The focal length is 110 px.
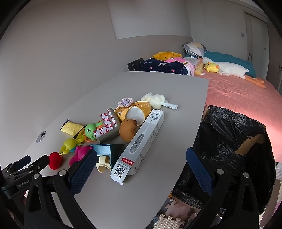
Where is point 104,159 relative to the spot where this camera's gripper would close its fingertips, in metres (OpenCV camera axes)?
(-0.062, 0.030, 0.032)

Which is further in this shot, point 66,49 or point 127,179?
point 66,49

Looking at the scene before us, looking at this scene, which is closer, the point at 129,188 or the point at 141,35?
the point at 129,188

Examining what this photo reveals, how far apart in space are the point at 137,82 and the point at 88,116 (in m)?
0.25

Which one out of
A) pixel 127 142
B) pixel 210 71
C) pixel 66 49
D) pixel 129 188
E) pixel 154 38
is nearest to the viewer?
pixel 129 188

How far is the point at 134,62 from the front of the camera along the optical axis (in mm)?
677

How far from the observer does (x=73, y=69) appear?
1.256 feet

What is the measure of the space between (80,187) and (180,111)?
25.8 cm

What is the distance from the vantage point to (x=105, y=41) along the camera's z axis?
17.69 inches

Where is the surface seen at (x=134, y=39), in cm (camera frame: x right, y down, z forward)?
(-5.2, -55.5, 60.3)

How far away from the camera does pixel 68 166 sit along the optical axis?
0.19 meters

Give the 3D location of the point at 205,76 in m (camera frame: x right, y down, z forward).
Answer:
(0.752, -0.497, 1.034)

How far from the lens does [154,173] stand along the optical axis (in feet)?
0.53

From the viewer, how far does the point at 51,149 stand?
235 millimetres

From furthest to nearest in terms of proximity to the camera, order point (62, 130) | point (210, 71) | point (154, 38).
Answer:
point (210, 71), point (154, 38), point (62, 130)

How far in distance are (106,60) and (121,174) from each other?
564 mm

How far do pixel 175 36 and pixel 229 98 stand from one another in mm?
1096

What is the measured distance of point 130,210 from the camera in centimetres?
12.0

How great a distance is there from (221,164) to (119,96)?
1.758 feet

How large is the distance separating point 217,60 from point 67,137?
1927 millimetres

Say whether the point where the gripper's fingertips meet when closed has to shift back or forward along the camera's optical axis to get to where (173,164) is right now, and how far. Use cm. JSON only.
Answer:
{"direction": "forward", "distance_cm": 3.9}

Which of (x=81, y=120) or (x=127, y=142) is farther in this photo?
(x=81, y=120)

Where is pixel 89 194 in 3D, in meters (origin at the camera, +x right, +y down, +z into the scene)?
(-0.092, 0.135, 0.141)

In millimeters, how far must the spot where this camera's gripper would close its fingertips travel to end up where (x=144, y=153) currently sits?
59

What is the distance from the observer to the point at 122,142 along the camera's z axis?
8.73 inches

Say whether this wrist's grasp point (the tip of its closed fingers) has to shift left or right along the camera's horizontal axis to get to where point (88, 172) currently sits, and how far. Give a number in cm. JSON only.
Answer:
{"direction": "left", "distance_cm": 4.9}

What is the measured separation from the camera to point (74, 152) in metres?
0.22
